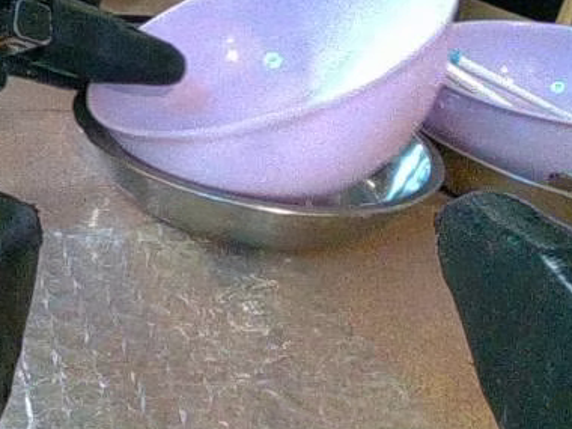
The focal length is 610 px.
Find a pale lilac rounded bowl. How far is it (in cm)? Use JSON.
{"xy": [316, 56], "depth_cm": 29.3}
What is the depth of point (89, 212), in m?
0.250
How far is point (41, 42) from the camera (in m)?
0.204
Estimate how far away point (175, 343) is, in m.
0.189
